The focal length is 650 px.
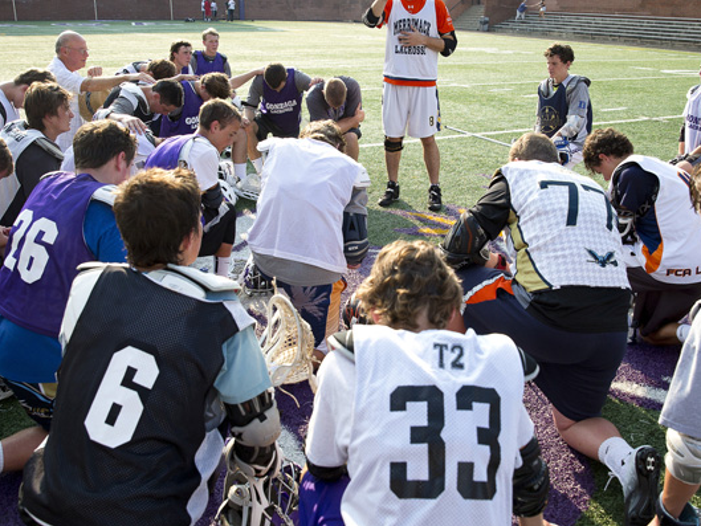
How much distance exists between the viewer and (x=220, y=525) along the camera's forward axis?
286 centimetres

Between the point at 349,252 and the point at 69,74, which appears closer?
the point at 349,252

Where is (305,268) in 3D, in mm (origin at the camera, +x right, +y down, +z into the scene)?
(-275, 32, 4102)

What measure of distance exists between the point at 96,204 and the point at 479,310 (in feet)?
6.55

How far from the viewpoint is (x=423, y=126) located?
7.85 meters

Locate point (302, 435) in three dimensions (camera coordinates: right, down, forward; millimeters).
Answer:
(-261, 961, 3700)

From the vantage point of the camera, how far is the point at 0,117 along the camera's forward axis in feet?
18.6

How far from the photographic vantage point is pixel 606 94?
632 inches

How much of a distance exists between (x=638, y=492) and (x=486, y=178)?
641 cm

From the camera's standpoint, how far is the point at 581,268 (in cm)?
316

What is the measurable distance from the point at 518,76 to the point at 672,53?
13.2 meters

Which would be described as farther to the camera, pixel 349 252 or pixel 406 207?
pixel 406 207

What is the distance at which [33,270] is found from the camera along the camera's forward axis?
10.1 ft

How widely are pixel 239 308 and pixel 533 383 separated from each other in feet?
7.78

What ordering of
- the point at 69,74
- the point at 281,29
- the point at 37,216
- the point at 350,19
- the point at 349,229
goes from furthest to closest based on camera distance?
the point at 350,19 → the point at 281,29 → the point at 69,74 → the point at 349,229 → the point at 37,216

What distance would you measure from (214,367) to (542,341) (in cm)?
178

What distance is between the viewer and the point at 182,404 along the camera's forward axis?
2176 mm

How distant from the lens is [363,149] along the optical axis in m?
10.5

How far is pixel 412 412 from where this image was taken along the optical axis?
5.91 feet

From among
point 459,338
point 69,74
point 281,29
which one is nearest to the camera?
point 459,338

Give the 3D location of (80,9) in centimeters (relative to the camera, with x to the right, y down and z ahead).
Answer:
(-1900, -1791, 4760)

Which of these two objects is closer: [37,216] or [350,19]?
[37,216]

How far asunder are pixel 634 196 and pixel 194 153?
10.0ft
